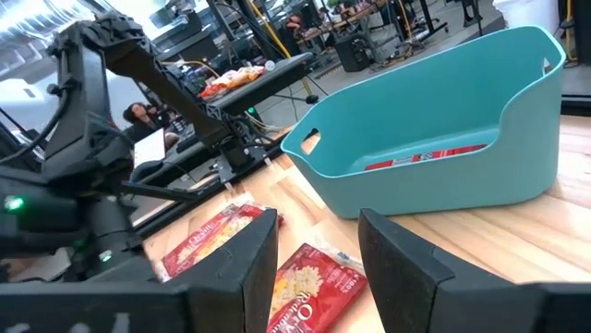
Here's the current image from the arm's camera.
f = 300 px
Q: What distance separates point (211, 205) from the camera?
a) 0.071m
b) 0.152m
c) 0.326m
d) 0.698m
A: d
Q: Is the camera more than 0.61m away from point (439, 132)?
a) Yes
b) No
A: b
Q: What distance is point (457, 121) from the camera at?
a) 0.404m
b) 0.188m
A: a
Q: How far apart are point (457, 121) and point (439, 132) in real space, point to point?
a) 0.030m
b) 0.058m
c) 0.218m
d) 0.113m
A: a
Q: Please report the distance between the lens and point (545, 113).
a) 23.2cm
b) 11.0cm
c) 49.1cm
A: a
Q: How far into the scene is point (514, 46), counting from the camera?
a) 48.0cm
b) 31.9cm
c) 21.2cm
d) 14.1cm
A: b
